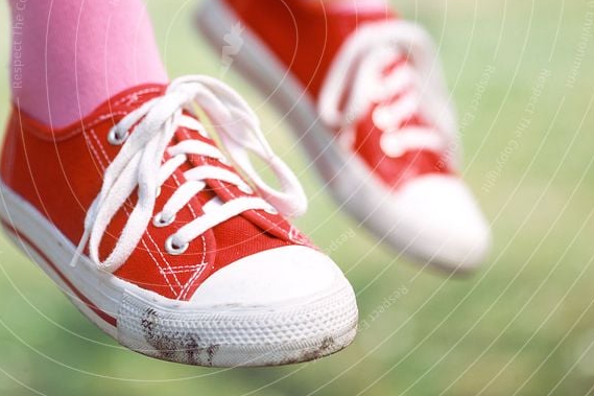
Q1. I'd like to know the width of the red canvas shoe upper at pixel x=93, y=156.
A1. approx. 9.5 centimetres

